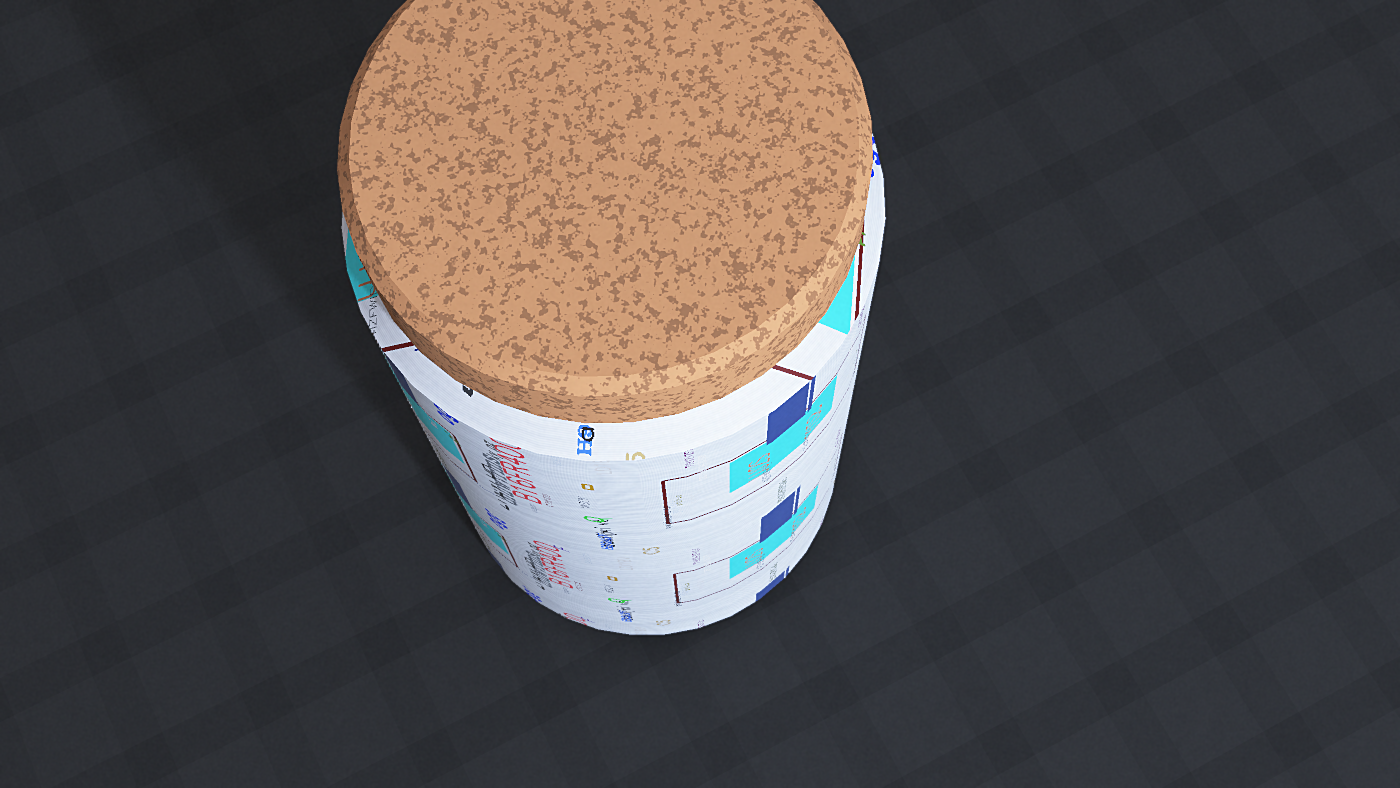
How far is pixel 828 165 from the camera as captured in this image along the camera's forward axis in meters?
0.232

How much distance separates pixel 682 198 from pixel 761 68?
2.2 centimetres

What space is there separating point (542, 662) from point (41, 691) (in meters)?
0.103

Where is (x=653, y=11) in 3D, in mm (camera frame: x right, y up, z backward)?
(-6, 53, -240)

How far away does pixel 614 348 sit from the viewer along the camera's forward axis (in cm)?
22.4

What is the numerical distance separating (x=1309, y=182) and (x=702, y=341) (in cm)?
22.0

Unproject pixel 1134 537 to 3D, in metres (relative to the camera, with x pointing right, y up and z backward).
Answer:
(0.091, -0.030, -0.363)

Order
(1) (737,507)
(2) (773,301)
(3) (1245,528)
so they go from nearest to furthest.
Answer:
1. (2) (773,301)
2. (1) (737,507)
3. (3) (1245,528)

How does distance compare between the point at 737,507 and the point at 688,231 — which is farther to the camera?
the point at 737,507

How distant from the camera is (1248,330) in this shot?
0.379 metres

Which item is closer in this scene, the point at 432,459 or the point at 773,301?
the point at 773,301

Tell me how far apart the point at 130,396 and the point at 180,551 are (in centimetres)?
3.8

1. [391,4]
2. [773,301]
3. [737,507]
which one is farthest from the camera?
[391,4]

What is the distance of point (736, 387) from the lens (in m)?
0.234

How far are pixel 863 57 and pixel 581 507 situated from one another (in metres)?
0.178

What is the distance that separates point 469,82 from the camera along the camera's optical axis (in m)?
0.237

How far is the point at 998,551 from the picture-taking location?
363 millimetres

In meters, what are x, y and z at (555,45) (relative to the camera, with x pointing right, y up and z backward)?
(-0.020, 0.048, -0.239)

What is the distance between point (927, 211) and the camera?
389 mm

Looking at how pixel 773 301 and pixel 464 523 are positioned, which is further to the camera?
pixel 464 523

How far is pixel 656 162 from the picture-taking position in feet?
0.763

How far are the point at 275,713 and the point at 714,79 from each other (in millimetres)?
183

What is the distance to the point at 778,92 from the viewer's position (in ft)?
0.773
